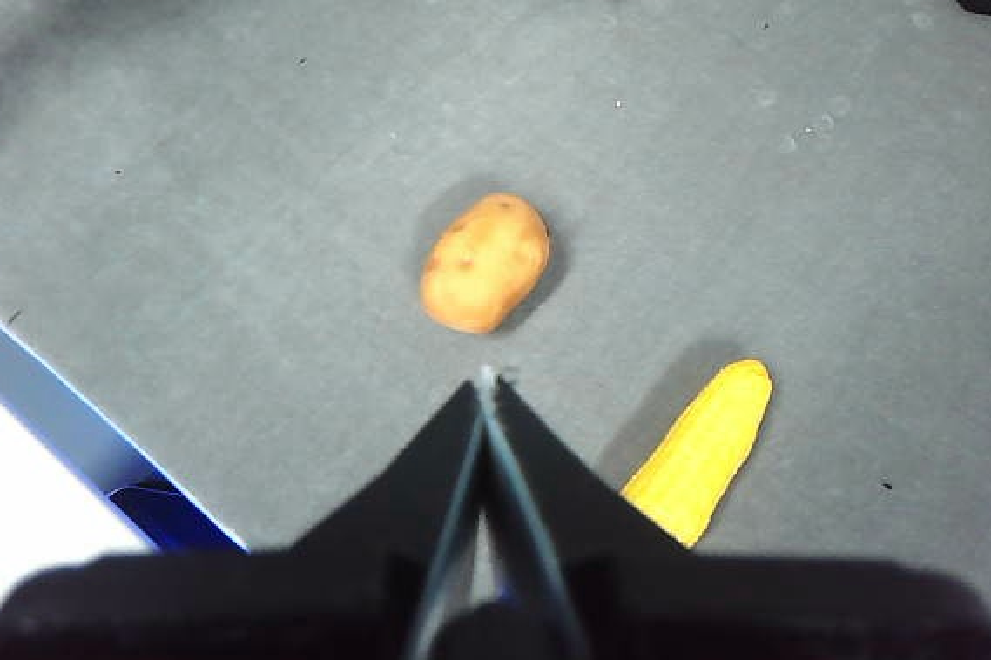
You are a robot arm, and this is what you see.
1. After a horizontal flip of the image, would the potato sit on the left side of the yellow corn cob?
No
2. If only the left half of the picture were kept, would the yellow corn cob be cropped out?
Yes
